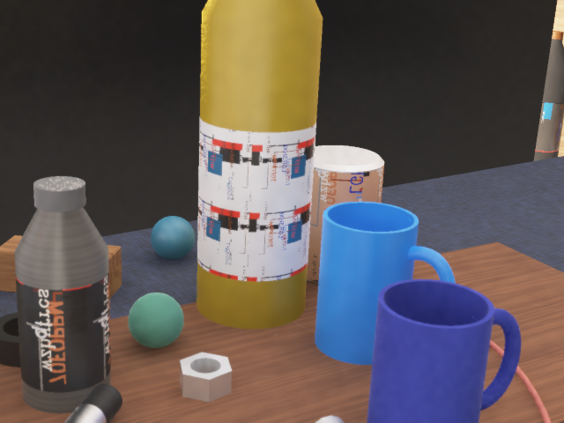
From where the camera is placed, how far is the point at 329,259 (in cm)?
60.7

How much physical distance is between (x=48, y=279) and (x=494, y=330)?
1.158ft

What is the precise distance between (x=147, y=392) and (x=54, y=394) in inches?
2.44

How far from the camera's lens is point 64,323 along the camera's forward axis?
20.52 inches

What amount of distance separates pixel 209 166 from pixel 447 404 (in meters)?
0.260

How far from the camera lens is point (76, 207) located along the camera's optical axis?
0.516 m

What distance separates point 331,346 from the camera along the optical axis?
0.622 meters

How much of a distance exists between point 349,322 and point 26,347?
0.218 m

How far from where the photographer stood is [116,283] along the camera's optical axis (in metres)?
0.714

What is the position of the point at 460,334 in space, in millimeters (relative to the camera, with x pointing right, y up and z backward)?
(95, -66, -457)

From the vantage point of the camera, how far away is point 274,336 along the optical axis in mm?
652

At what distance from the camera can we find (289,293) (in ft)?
2.181

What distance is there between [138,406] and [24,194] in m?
0.520

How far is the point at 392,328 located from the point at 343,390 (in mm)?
127

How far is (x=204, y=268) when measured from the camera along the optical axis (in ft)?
2.187

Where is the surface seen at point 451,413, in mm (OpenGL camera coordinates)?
(94, -112, -473)

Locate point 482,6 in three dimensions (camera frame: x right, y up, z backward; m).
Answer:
(0.316, 0.323, -1.347)

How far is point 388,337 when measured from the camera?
47.4cm
